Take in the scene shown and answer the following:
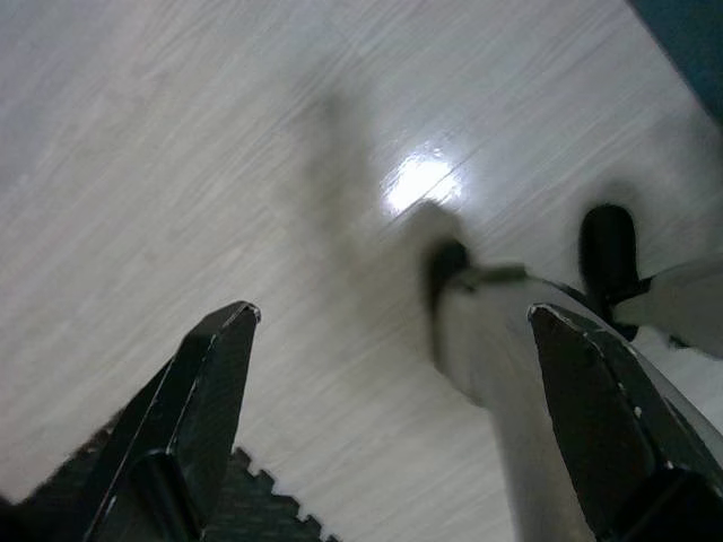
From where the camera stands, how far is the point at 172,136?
59.6cm

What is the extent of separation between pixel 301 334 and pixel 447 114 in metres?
0.344

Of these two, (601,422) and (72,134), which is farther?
(72,134)

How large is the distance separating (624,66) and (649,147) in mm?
100

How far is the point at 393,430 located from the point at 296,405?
14.2 cm

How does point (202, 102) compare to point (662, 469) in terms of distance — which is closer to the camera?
point (662, 469)

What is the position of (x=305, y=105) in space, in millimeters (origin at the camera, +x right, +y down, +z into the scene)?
(-75, -205, 577)

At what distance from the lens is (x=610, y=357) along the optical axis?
0.080 m

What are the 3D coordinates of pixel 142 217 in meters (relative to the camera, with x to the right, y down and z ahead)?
(-0.300, -0.070, 0.621)

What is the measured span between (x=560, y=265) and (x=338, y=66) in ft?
1.232

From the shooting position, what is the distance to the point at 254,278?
63.0cm

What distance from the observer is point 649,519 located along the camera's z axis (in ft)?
0.223

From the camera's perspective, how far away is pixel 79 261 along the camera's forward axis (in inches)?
24.86

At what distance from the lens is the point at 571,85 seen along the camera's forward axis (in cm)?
54.9

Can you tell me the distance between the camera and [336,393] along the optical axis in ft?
2.117

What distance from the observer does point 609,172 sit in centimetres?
56.2

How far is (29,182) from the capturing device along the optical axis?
629 millimetres

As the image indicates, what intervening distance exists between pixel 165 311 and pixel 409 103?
437 mm

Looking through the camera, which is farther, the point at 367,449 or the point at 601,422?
the point at 367,449

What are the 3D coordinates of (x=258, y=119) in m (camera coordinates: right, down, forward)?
(-0.136, -0.190, 0.583)

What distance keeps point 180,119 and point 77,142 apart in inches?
6.08
